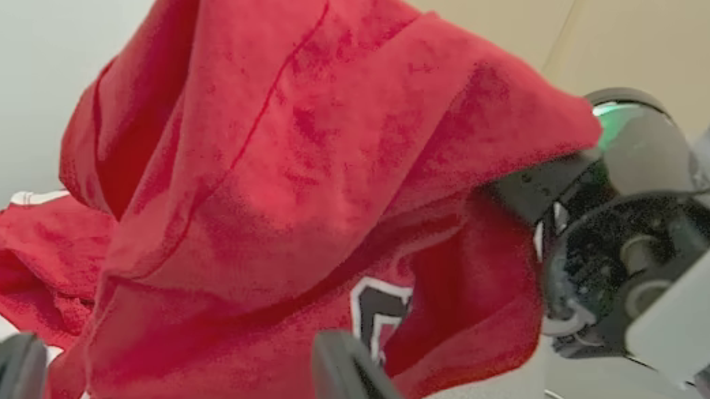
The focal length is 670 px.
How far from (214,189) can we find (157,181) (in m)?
0.024

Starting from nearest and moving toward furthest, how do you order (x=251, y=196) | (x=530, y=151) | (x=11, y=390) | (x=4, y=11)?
(x=11, y=390) < (x=251, y=196) < (x=530, y=151) < (x=4, y=11)

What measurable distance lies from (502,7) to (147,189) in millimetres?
1480

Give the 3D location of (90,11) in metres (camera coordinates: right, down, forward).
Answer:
(-0.385, -0.285, 0.965)

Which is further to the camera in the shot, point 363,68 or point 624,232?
point 624,232

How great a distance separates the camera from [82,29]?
957 mm

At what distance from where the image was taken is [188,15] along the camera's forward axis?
0.181m

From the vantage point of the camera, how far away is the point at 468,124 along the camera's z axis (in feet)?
0.613

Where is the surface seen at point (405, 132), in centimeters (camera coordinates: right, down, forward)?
(1.1, -1.6, 17.7)

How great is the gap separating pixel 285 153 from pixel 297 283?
1.35 inches

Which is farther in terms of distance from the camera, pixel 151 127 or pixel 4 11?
pixel 4 11

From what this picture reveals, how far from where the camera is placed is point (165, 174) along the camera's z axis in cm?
17.7

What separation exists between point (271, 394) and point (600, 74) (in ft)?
4.787

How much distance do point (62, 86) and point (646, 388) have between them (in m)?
1.342

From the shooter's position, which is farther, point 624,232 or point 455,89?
point 624,232

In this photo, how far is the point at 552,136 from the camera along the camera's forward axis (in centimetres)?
19.2

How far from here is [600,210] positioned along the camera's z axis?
0.209 m

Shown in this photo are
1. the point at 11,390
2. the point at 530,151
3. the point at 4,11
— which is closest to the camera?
the point at 11,390

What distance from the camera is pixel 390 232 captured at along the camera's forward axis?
194 millimetres

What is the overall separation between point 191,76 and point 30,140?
0.874m

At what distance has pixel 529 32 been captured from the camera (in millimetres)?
1558

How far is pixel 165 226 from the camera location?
0.165m

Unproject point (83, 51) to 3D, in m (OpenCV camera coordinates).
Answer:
(-0.404, -0.233, 0.980)
